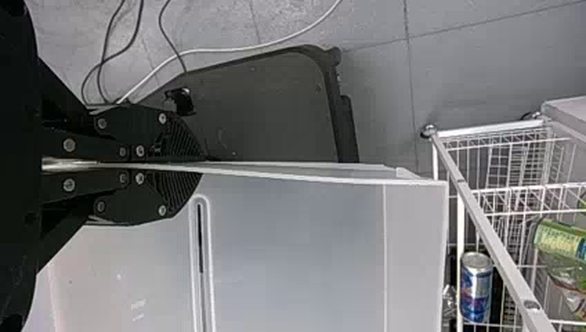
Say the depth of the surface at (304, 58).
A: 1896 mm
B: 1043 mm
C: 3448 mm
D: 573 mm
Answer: D: 573 mm
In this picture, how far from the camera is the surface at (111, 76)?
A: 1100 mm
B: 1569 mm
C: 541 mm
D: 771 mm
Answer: A: 1100 mm
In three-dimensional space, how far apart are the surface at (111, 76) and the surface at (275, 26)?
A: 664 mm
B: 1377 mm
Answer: A: 664 mm
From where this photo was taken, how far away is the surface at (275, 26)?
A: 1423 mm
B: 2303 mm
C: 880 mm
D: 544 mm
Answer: C: 880 mm
